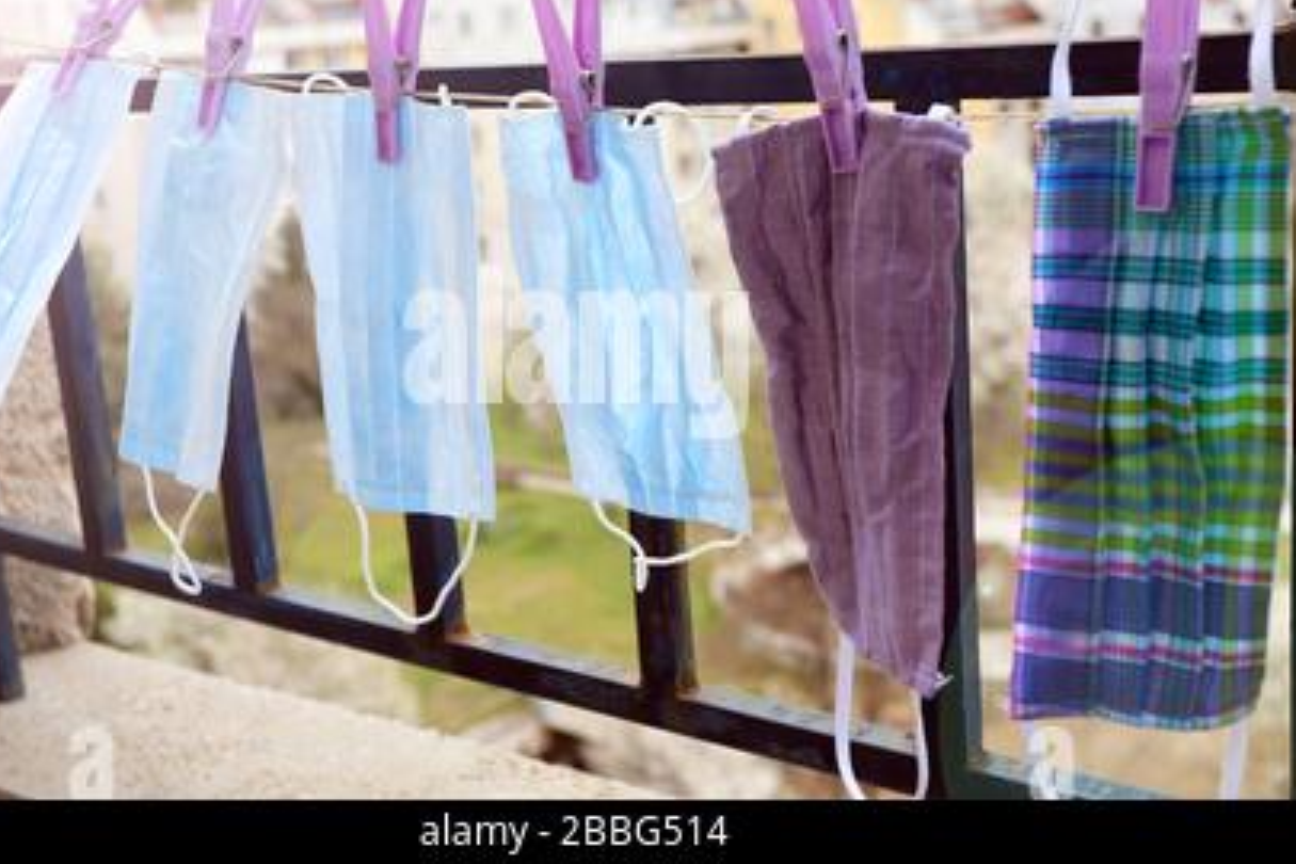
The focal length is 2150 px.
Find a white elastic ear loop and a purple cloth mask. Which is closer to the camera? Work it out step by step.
White elastic ear loop: pixel (846, 728), depth: about 78.9 cm
Purple cloth mask: pixel (859, 363), depth: about 70.8 cm
Comparison: 70.8 < 78.9
Closer to the camera: purple cloth mask
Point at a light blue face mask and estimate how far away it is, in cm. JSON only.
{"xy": [395, 315], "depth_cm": 82.1}
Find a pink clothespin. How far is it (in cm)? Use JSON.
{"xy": [577, 65], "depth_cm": 76.0}
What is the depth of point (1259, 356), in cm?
64.8
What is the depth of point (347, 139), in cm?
81.8
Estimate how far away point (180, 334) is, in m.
0.869
